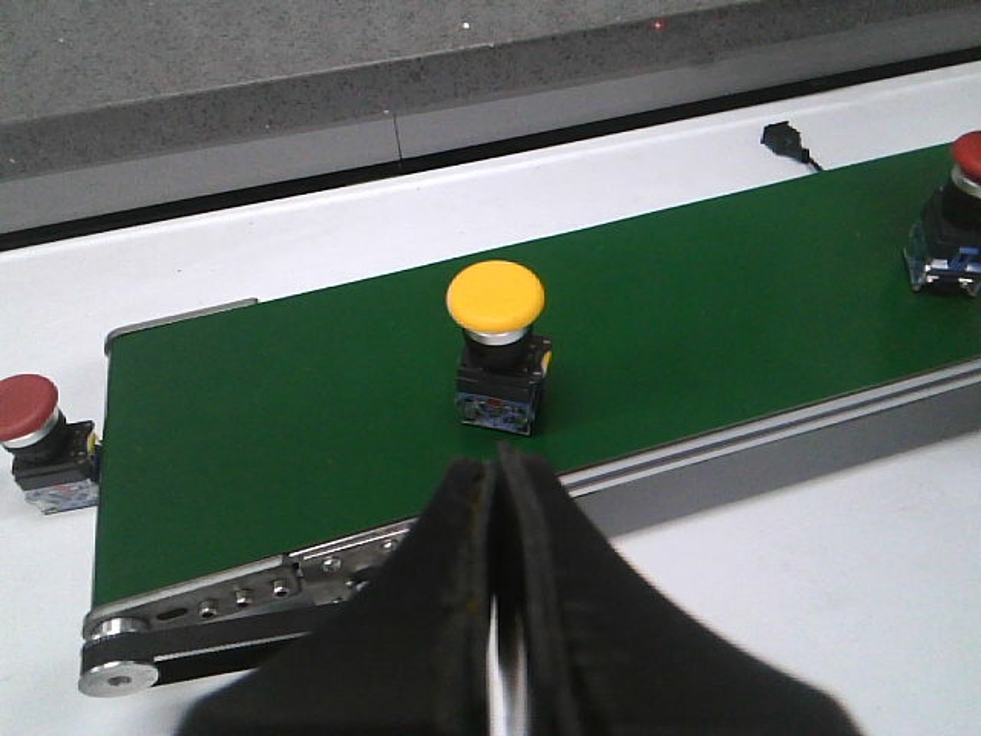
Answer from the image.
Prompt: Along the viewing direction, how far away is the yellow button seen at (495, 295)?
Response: approx. 29 cm

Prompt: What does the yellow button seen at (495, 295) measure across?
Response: approx. 4 cm

